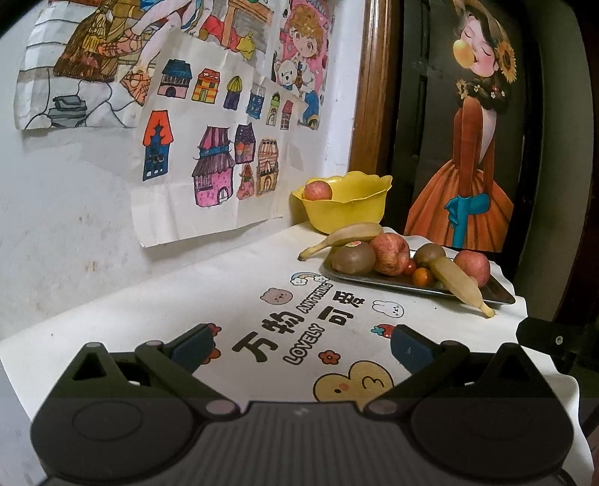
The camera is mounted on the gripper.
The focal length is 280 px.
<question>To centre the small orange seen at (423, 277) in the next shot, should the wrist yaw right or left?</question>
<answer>Right</answer>
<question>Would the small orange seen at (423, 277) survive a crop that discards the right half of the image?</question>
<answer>No</answer>
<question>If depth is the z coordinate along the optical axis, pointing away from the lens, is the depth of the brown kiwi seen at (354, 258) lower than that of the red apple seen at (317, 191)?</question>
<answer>Yes</answer>
